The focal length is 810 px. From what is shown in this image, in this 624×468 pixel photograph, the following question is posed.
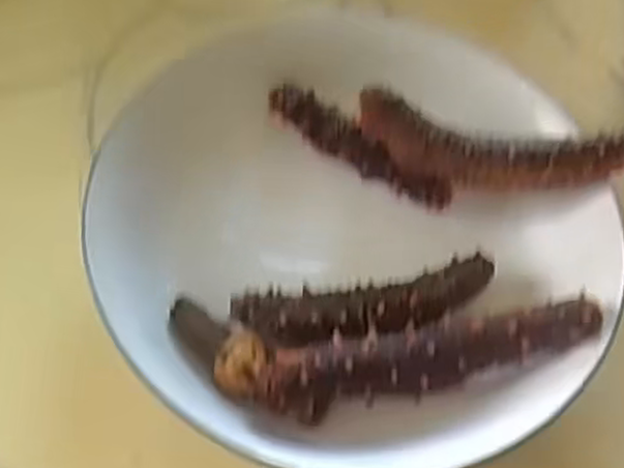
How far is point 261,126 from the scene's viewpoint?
32.1 cm

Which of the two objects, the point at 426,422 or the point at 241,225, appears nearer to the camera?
the point at 426,422

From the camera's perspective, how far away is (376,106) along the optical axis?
11.86 inches

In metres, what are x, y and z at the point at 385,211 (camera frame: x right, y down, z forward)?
(0.029, -0.009, 0.318)

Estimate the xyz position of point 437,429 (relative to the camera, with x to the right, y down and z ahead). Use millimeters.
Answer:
(40, 63, 262)

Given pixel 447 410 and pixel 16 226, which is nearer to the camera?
pixel 447 410

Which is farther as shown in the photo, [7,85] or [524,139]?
[7,85]

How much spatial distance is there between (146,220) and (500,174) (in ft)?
0.423

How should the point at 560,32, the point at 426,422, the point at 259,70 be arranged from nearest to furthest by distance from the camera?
the point at 426,422, the point at 259,70, the point at 560,32

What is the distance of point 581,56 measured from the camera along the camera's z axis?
38.2 centimetres

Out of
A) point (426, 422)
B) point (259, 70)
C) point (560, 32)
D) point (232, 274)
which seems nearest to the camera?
point (426, 422)

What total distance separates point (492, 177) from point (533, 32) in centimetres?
12.3

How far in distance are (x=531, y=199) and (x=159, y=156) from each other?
140 mm

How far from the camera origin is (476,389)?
0.272 metres

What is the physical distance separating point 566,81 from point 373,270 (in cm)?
13.8

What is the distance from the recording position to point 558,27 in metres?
0.393

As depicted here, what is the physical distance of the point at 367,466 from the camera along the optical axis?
0.248 metres

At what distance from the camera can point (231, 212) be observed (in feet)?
0.998

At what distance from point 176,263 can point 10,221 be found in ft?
0.262

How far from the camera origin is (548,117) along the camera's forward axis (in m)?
0.308

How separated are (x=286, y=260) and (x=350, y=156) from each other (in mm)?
50

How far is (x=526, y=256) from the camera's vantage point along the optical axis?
12.08 inches

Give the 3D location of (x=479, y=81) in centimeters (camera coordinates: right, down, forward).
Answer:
(6.5, -5.9, 32.0)
